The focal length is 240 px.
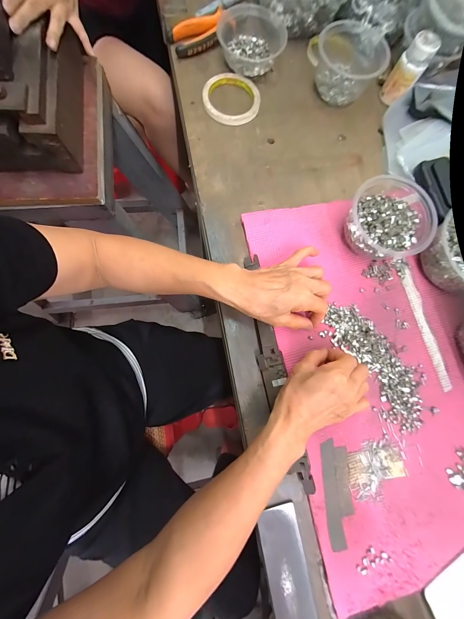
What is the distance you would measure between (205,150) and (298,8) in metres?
0.288

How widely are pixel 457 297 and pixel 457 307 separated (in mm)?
15

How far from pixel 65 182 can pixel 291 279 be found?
0.419 meters

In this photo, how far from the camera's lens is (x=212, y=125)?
41.3 cm

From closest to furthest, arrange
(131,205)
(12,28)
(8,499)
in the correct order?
(8,499)
(12,28)
(131,205)

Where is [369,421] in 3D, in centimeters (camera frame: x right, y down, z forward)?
(18.7, 15.1, 32.9)

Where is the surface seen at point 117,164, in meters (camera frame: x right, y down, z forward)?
(-0.324, -0.411, 0.686)

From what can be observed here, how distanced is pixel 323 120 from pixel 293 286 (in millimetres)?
357

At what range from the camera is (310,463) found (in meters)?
0.314

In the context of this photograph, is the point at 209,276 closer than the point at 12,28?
Yes

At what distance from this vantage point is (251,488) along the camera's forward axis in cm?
24.6

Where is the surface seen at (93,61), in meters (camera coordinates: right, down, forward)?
(-0.253, -0.453, 0.444)

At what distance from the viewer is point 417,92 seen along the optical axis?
1.419ft

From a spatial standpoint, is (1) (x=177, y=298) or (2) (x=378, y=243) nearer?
(2) (x=378, y=243)

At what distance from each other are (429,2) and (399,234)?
0.361 m

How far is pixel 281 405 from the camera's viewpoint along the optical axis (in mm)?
271

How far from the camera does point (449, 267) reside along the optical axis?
328mm

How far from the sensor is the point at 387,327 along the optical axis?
1.160 feet

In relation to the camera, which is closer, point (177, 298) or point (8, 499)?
point (8, 499)

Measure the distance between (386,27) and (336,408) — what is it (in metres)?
0.655

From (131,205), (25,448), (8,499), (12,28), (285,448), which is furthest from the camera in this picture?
(131,205)

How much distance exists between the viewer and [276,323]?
0.305m

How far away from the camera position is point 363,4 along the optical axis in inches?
16.73
